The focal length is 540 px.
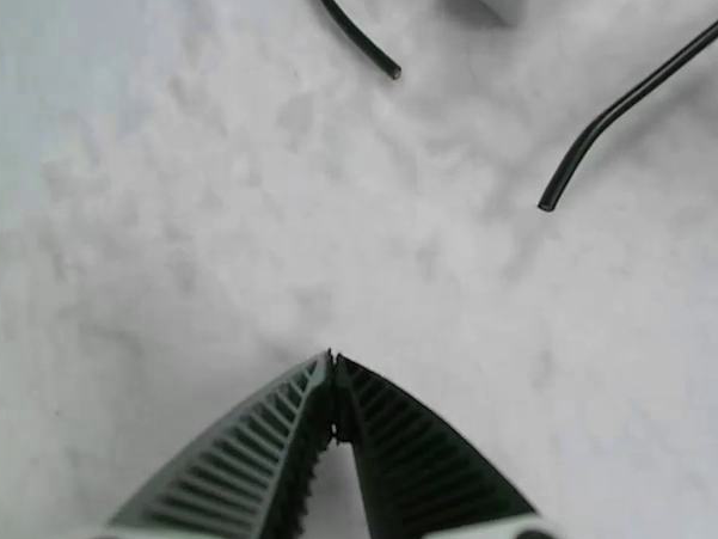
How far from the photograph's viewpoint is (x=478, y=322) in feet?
0.45

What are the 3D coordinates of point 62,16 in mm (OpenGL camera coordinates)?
(-103, 88, -188)

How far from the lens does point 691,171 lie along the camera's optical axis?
5.12 inches

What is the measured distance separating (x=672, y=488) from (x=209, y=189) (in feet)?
0.47

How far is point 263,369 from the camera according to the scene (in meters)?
0.15

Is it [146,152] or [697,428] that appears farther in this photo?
[146,152]

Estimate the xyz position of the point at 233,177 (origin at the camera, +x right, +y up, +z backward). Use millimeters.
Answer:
(-37, 27, -161)

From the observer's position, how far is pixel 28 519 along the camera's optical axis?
6.36 inches

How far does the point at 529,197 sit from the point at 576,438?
0.196 feet

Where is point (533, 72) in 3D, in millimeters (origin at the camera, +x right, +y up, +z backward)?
(46, 52, -143)

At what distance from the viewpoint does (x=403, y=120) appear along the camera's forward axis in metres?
0.15

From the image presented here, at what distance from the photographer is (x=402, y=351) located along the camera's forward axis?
0.461 ft

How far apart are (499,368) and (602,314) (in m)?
0.03

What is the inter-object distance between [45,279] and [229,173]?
0.07 m

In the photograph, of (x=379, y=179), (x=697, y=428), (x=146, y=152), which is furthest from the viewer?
(x=146, y=152)

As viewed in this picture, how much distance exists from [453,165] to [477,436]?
0.07 meters

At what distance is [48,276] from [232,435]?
0.354ft

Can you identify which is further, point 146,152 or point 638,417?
point 146,152

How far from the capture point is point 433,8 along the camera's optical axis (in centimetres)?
15.4

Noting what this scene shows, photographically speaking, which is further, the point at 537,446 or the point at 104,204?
the point at 104,204

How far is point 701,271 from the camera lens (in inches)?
4.97

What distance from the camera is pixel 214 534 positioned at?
0.08 m

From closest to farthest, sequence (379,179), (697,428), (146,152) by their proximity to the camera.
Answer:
(697,428) < (379,179) < (146,152)
